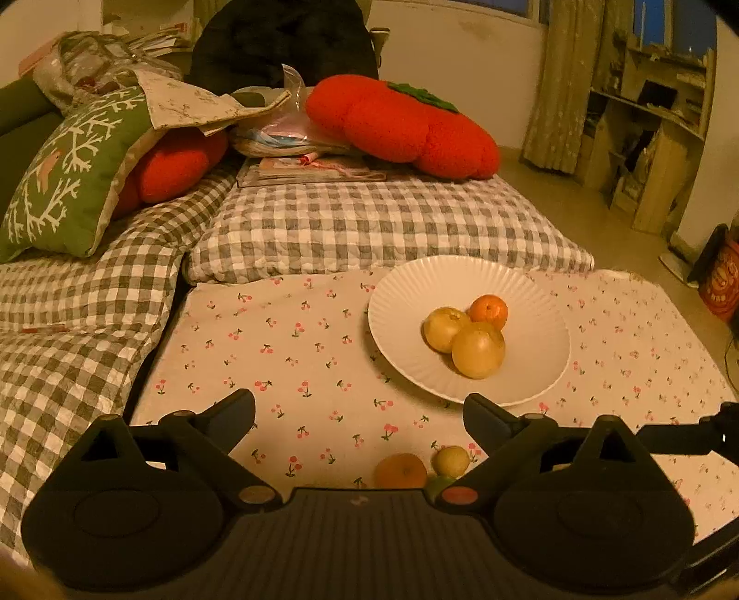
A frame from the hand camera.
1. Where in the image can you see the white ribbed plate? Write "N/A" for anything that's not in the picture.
(407, 295)
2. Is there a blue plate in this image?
No.
